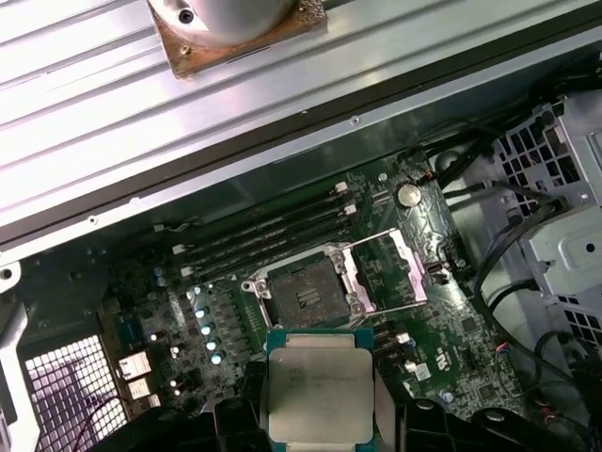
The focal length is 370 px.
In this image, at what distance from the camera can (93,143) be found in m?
0.359

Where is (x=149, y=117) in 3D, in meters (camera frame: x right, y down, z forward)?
(-0.145, -0.109, 0.360)

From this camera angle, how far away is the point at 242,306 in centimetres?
32.4

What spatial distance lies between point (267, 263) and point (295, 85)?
173mm

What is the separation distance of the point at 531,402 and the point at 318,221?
0.237 meters

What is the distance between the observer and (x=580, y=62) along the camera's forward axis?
25.0 cm

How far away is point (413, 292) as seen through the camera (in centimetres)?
32.3

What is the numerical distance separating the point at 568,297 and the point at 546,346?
0.052m

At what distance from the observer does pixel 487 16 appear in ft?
1.175

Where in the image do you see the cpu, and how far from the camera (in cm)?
(317, 385), 14.9 cm

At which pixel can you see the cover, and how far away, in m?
(390, 272), 0.325 m

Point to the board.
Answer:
(442,347)

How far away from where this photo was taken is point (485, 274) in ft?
0.946

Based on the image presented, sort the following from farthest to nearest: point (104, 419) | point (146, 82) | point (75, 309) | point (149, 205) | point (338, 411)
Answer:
point (146, 82) → point (104, 419) → point (75, 309) → point (149, 205) → point (338, 411)

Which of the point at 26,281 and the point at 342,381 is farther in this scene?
the point at 26,281

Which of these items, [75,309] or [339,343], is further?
[75,309]

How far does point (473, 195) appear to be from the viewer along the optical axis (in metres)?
0.343

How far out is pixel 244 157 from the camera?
182 millimetres

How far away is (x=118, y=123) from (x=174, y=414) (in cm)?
33.0

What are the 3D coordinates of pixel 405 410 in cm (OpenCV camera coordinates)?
(3.1, 5.2, 10.8)
